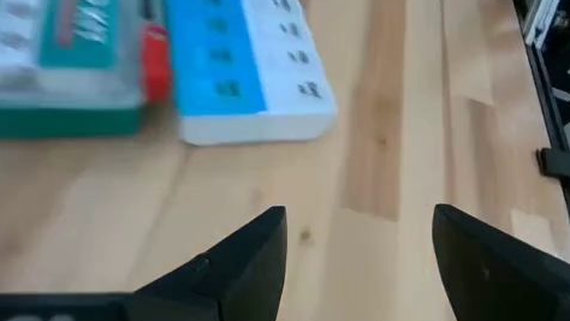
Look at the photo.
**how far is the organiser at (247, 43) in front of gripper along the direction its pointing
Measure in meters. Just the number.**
0.155

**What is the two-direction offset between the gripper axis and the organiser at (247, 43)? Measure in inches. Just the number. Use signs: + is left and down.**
(2.4, -1.5)

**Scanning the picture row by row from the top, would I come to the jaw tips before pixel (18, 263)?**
yes

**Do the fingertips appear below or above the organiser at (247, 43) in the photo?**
below

